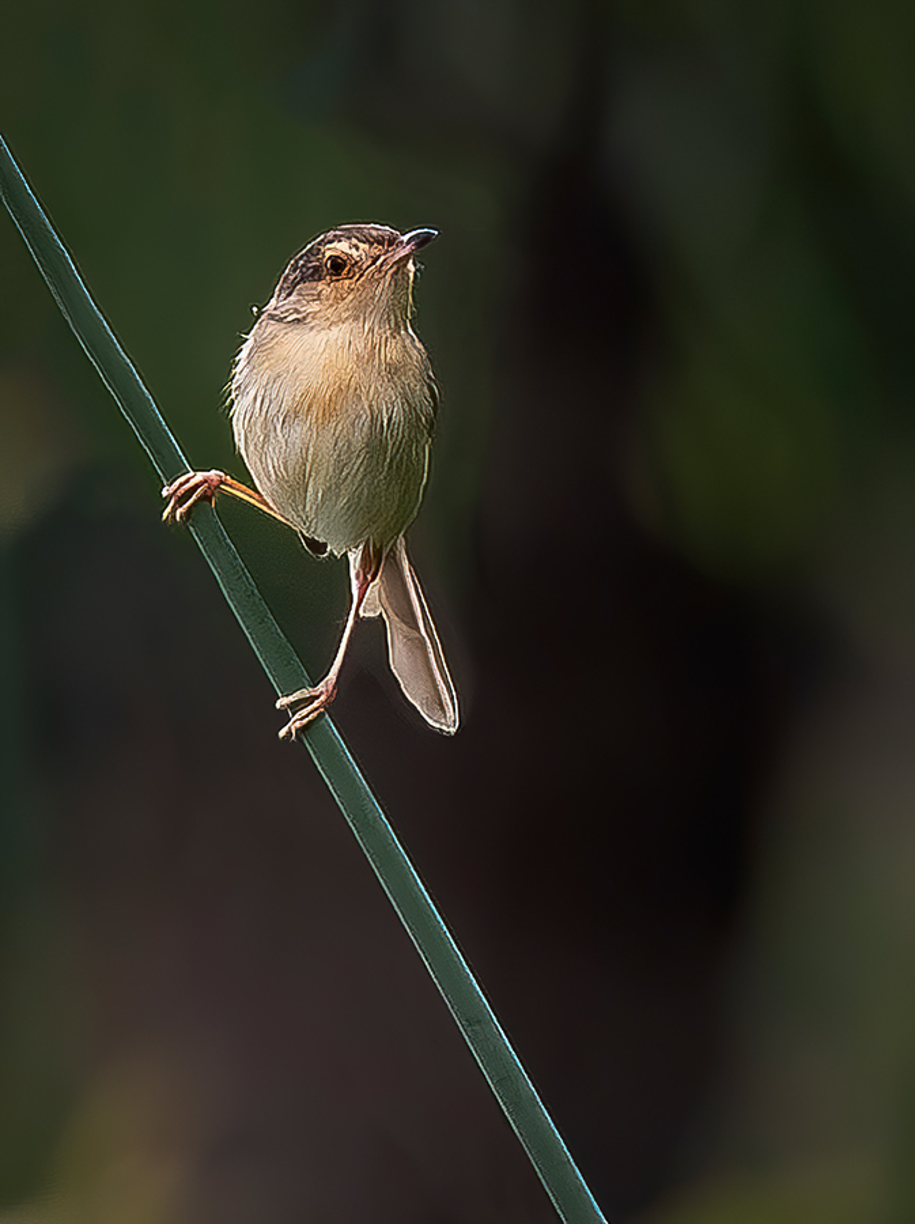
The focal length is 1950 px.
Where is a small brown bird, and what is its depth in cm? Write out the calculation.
Position in the image: (343, 442)
Endpoints: (322, 234), (437, 728)
Size in the image = √((437 - 322)² + (728 - 234)²) = 507 px
Real size ≈ 10.3 cm
Distance = focal length · real size / size in the image = 1950 · 10.3 / 507 = 39.6 cm
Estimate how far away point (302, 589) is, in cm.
55.9
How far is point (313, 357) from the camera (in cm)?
39.0
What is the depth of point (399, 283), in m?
0.396
